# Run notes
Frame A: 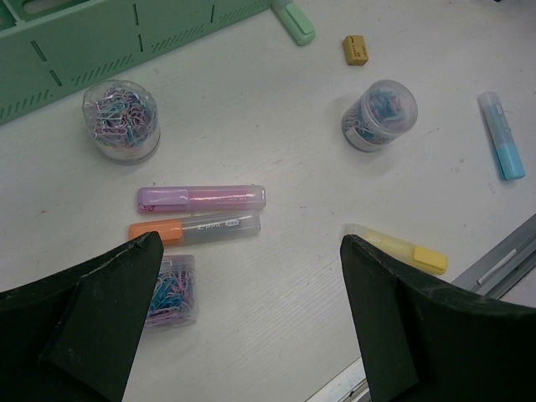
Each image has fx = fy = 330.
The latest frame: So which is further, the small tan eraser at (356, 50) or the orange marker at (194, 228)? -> The small tan eraser is further away.
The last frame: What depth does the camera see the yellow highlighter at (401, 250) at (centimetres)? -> Looks like 33.9 cm.
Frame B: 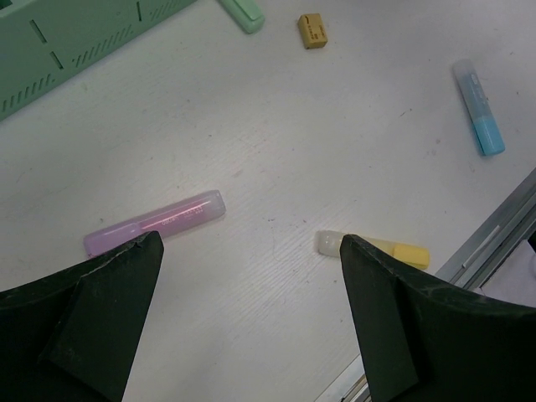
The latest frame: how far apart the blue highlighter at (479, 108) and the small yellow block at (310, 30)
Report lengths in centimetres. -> They're about 21.7 cm apart.
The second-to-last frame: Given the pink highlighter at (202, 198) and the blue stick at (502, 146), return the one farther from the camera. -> My answer is the blue stick.
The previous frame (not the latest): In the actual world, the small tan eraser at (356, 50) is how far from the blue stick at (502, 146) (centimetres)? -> About 21.9 cm, straight-line.
